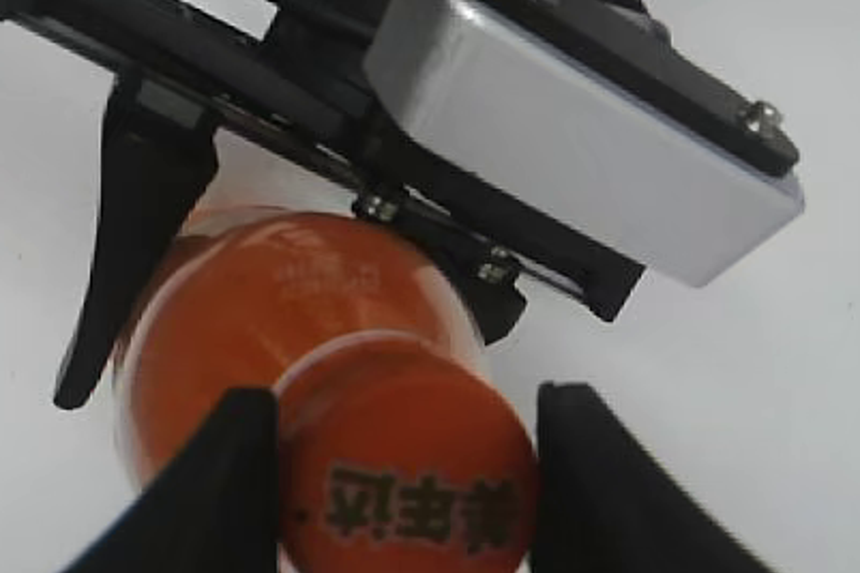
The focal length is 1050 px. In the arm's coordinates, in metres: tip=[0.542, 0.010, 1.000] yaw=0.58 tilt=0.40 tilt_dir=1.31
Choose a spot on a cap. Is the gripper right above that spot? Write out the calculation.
Cap: at (412, 503)
Spot straight below the gripper: (410, 467)
Offset right in the image ≈ -0.003 m
Offset up in the image ≈ 0.001 m
Image right, in the arm's axes = (cos(yaw), sin(yaw)) = (cos(0.58), sin(0.58)) = (0.836, 0.548)
Image up, in the arm's axes = (-sin(yaw), cos(yaw)) = (-0.548, 0.836)
Move = offset right × image right + offset up × image up = -0.003 × (0.836, 0.548) + 0.001 × (-0.548, 0.836) = (-0.003, -0.001) m
Target = tip + move = (0.542, 0.010) + (-0.003, -0.001) = (0.539, 0.009) m
Distance to move = √((-0.003)² + (-0.001)²) = 0.003 m
Lined up (within 0.02 m)? 0.003 < 0.02, so yes
